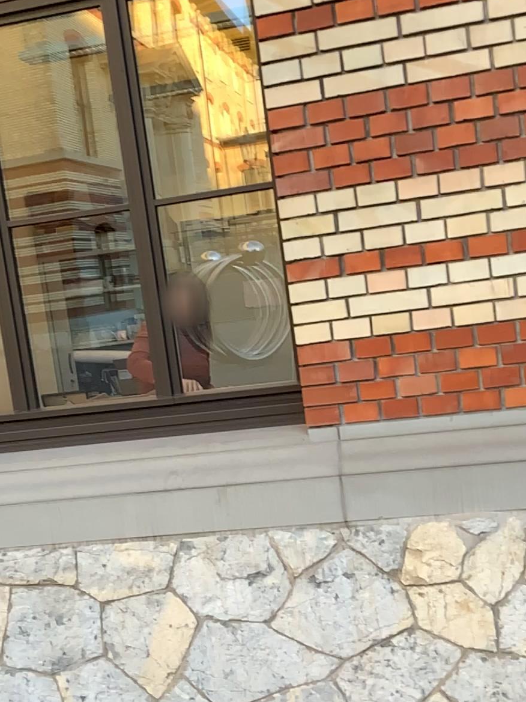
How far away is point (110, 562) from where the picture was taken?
3.28m

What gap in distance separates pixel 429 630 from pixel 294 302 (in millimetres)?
1166

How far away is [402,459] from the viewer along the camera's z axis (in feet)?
10.2

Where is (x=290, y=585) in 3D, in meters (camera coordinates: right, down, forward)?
(0.09, 0.79, 3.17)

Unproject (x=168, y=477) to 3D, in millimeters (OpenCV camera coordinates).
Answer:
(-325, 435, 3260)

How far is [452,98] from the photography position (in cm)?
301

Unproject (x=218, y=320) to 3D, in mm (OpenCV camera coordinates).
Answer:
(-200, -137, 4221)

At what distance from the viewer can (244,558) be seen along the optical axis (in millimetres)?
3192

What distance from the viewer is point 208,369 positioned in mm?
4258

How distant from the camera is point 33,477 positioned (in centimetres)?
337

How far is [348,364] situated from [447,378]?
0.33 meters

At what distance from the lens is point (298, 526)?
3.15 metres

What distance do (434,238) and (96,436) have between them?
1.39 m

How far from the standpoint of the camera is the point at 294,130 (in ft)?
10.2

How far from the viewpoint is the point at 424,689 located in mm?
3117
